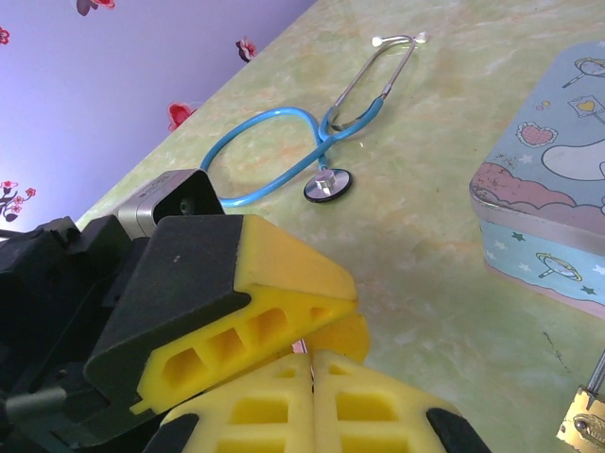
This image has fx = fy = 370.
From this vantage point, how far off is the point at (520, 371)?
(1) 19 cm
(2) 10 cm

1

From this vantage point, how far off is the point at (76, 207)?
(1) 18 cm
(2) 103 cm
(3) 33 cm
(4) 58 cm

4

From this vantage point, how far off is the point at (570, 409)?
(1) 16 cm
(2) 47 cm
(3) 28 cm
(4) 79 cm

1

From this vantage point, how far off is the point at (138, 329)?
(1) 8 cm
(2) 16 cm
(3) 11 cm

1

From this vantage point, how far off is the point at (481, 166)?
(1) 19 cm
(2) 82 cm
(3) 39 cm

1

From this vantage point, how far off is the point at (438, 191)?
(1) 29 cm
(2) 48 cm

1

